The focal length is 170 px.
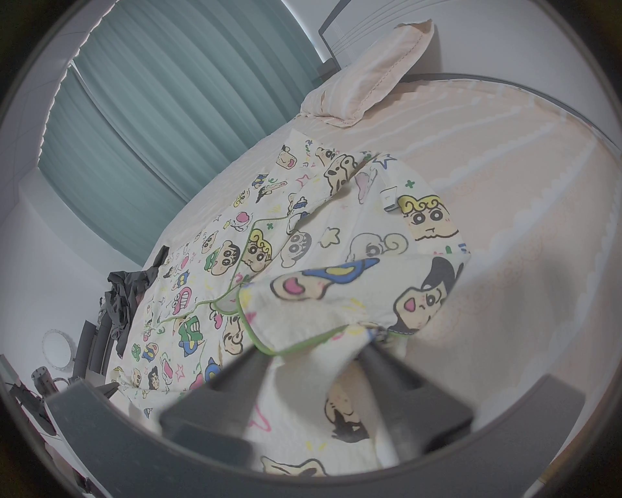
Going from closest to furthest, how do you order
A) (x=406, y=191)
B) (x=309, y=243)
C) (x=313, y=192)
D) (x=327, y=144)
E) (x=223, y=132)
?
(x=406, y=191) → (x=309, y=243) → (x=313, y=192) → (x=327, y=144) → (x=223, y=132)

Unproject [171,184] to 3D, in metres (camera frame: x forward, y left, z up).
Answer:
(1.285, 1.365, 0.634)

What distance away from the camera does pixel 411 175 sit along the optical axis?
0.120m

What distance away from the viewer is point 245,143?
1.244 m

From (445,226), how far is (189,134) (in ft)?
5.775

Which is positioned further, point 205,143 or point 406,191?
point 205,143

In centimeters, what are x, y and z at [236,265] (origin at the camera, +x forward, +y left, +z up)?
(20.4, 9.6, -2.1)

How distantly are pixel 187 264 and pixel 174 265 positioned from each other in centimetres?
12.8

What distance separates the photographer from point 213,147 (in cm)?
119.0

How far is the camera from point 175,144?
42.05 inches

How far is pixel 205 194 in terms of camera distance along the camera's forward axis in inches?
32.66

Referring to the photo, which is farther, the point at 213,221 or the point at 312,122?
the point at 312,122

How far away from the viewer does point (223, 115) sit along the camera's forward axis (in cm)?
103.7

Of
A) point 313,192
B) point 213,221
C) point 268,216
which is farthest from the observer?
point 213,221

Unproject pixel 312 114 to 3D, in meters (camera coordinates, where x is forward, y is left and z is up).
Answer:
(0.558, -0.008, 0.536)

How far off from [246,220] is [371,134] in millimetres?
261

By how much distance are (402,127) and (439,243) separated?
243 mm

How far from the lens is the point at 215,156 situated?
124.5cm

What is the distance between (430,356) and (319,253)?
0.104m

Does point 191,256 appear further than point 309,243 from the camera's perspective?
Yes

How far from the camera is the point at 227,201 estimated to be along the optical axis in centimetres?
42.1

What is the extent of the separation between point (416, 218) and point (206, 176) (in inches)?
68.92

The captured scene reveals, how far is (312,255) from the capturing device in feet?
0.462
